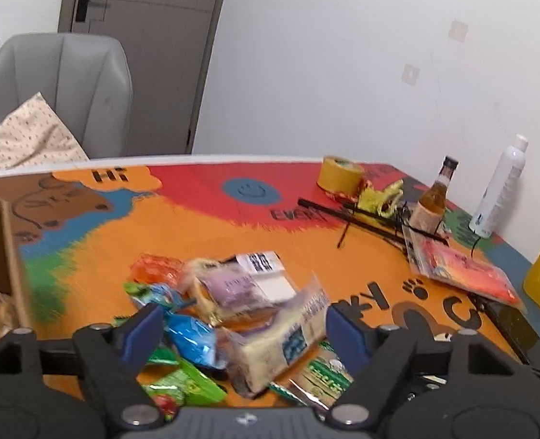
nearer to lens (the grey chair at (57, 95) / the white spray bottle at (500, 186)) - the white spray bottle
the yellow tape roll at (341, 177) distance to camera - 63cm
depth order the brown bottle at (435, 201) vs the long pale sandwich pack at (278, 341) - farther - the brown bottle
